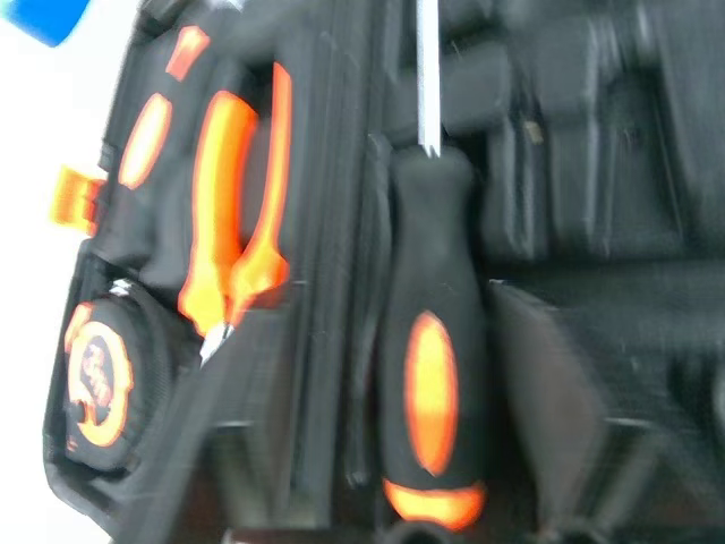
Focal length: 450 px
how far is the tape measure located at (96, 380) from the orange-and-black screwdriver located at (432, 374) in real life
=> 114mm.
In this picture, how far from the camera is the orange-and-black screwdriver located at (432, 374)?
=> 81mm.
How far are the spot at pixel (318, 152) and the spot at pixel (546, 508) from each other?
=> 91mm.
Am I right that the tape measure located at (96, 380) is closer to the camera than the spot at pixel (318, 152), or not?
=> No.
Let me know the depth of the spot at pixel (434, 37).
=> 110mm.
